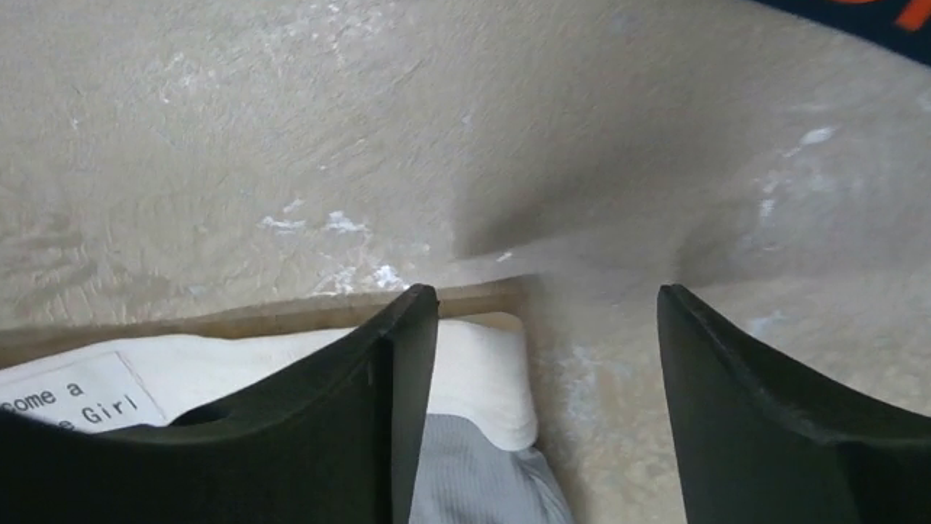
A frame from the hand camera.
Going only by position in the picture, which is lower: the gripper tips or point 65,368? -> point 65,368
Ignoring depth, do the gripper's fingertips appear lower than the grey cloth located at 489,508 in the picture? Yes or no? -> no
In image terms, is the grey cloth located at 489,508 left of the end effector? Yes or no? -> yes
